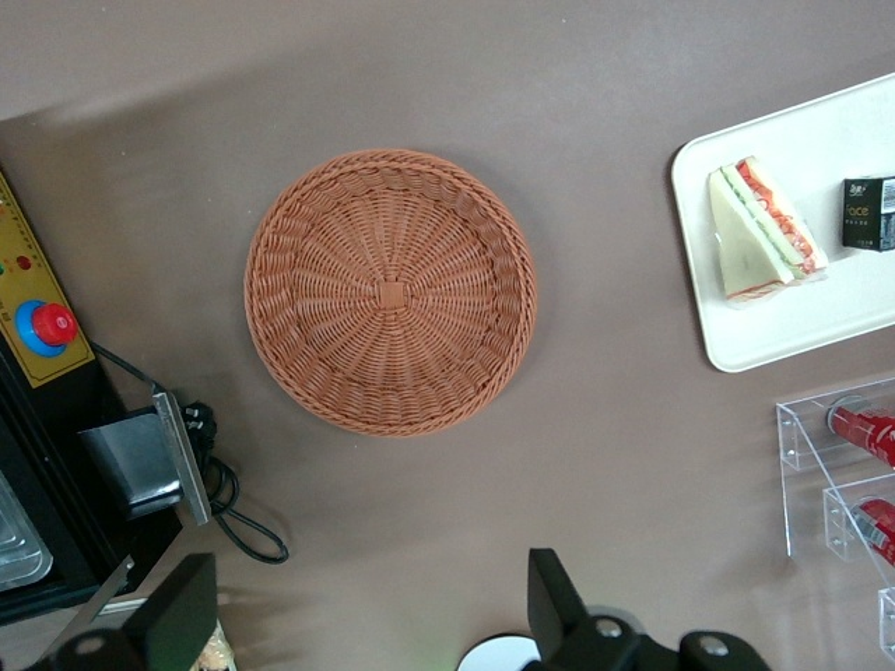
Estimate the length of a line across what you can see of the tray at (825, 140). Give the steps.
Actual size: about 26.2 cm
Opposite edges: (779, 112), (826, 343)
Apparent size = sqrt((826 - 779)^2 + (343 - 112)^2) = 236 px
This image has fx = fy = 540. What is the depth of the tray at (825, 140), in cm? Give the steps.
Distance = focal length * actual size / apparent size = 540 * 26.2 / 236 = 59.9 cm
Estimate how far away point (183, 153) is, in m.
0.55
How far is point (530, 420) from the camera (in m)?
0.64
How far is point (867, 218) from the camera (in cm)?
54.8
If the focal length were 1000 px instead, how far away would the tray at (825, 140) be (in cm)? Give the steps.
Distance = focal length * actual size / apparent size = 1000 * 26.2 / 236 = 111.0 cm
